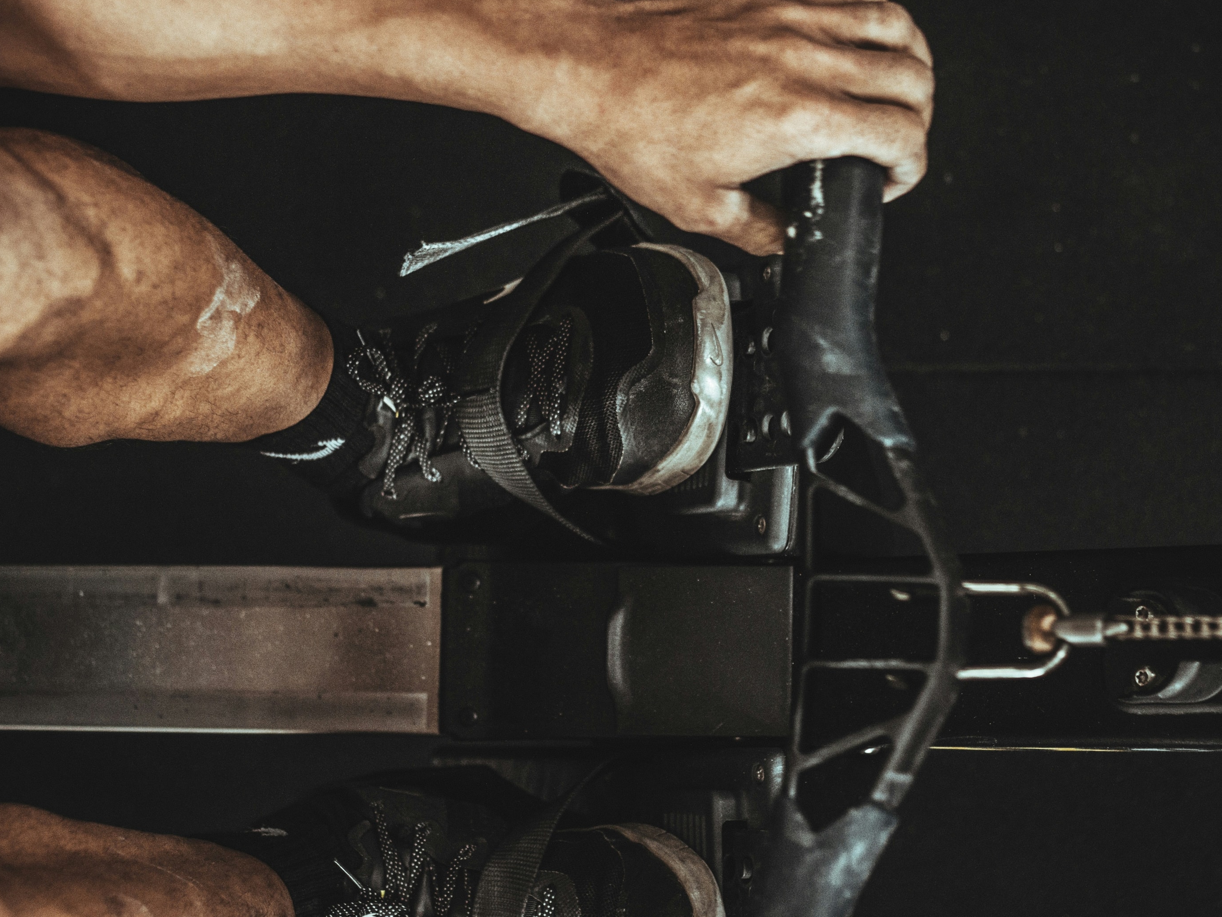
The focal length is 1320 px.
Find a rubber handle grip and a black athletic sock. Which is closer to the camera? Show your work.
Rubber handle grip: pixel (833, 304), depth ≈ 62.7 cm
Black athletic sock: pixel (327, 430), depth ≈ 82.5 cm
Compare the depths: 62.7 < 82.5
Closer: rubber handle grip
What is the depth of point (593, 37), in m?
0.70
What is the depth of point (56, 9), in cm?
70.8
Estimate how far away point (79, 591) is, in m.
0.95
